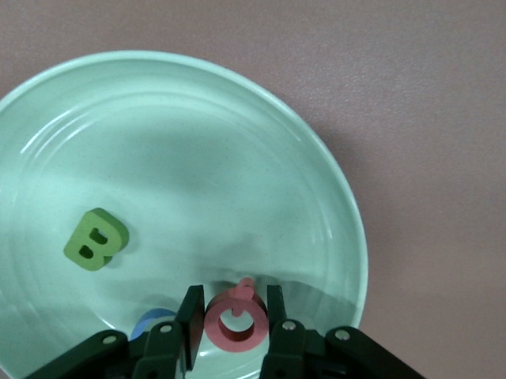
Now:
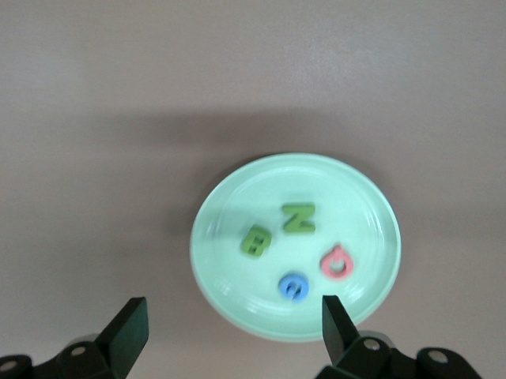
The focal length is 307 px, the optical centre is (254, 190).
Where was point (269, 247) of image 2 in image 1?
[123, 254]
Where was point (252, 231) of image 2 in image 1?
[91, 216]
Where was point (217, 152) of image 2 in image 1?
[43, 48]
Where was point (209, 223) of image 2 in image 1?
[1, 183]
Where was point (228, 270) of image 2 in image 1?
[39, 285]
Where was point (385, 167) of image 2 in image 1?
[358, 136]
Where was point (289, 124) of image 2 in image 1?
[187, 14]
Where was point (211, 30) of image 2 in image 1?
out of view
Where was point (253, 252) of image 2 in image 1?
[87, 257]
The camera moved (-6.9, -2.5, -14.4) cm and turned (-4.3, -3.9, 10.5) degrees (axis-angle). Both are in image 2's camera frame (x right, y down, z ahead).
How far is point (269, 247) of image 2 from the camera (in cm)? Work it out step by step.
In image 1: (123, 254)
Lens distortion: small
Without the rotation = (123, 254) rotated by (4.3, 3.9, -10.5) degrees = (160, 249)
Disparity in x = 160 − 269 = -109 px
Pixels from centre = 160 − 254 = -94 px
Depth = (focal length × move right − pixels from centre × move ahead) / disparity = (307 × (-6.9) − (-94) × (-14.4)) / (-109) = (-2118.3 − 1353.6) / (-109) = -3471.9 / (-109) = 31.9 cm
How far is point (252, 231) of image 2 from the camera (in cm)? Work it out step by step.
In image 1: (91, 216)
Lens distortion: small
Without the rotation = (91, 216) rotated by (4.3, 3.9, -10.5) degrees = (123, 219)
Disparity in x = 123 − 252 = -129 px
Pixels from centre = 123 − 254 = -131 px
Depth = (focal length × move right − pixels from centre × move ahead) / disparity = (307 × (-6.9) − (-131) × (-14.4)) / (-129) = (-2118.3 − 1886.4) / (-129) = -4004.7 / (-129) = 31.0 cm
